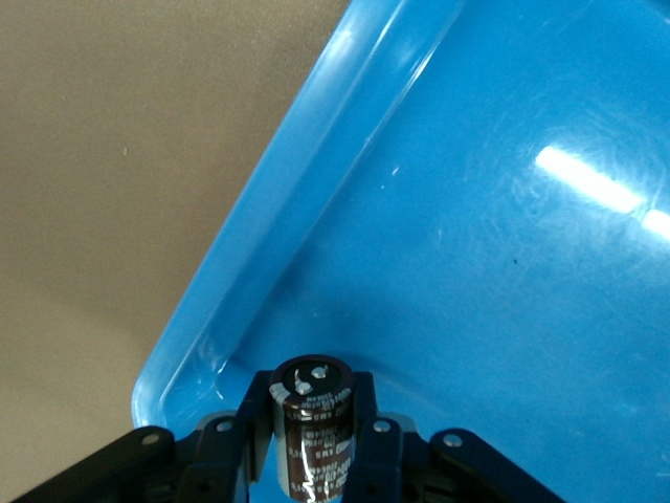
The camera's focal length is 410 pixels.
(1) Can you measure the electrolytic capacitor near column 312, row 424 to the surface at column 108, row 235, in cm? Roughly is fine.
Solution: 12 cm
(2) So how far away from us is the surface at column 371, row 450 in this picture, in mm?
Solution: I'd estimate 103 mm.
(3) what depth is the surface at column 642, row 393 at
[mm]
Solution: Its depth is about 153 mm.
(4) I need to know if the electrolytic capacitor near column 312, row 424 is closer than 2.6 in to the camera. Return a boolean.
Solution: False
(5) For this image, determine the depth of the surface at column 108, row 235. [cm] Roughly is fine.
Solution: It's about 18 cm away.
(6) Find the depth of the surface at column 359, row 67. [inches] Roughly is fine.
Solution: 4 in, roughly.
